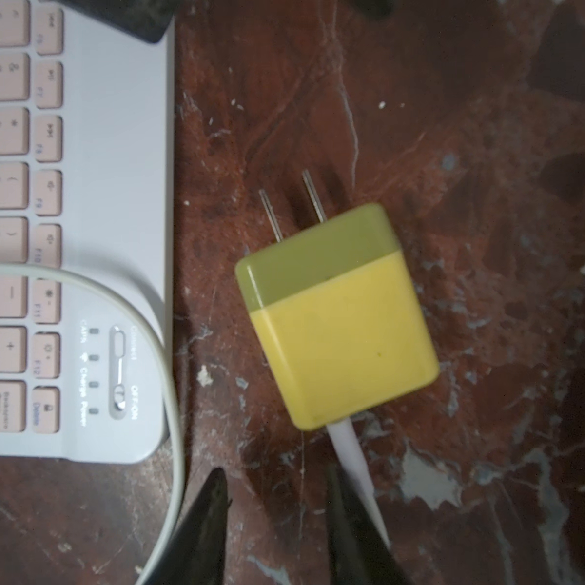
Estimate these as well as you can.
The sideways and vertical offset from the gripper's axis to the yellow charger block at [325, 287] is 1cm to the right and 5cm up.
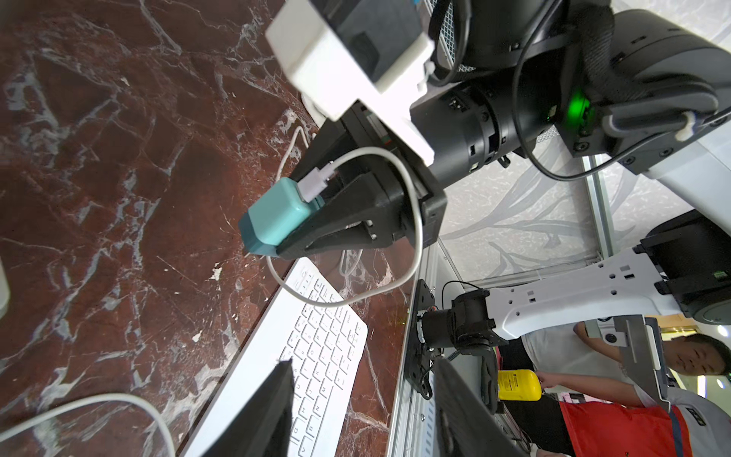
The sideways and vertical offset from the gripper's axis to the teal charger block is 5cm to the left and 3cm up.
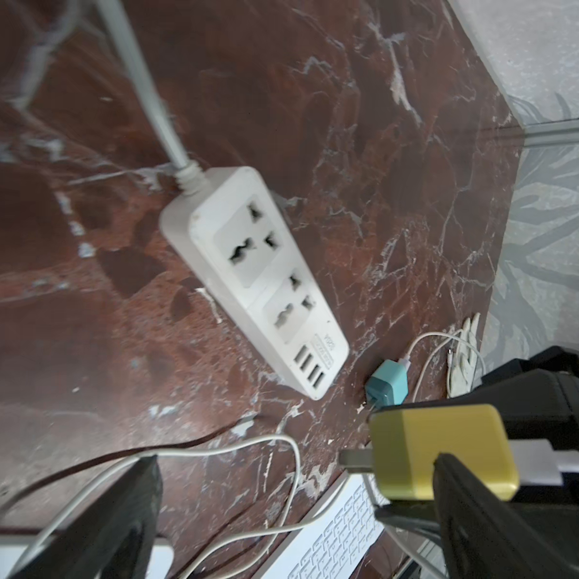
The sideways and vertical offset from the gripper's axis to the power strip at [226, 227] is 3cm to the left and 4cm up.
